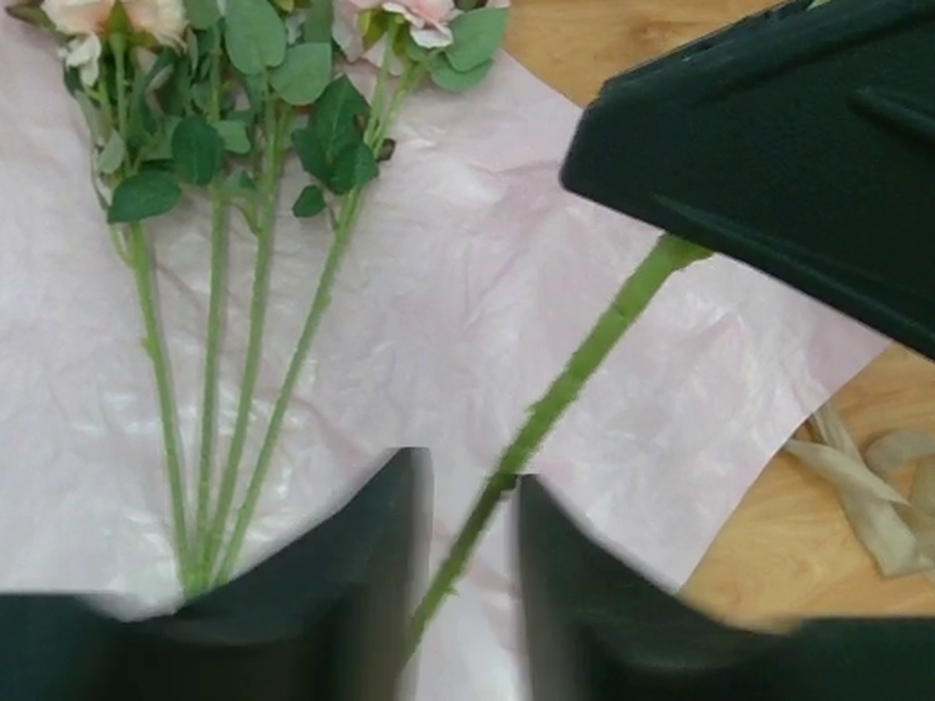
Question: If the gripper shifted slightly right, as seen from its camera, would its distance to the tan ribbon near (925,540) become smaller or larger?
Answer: smaller

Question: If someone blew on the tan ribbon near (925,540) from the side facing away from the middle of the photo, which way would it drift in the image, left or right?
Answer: left

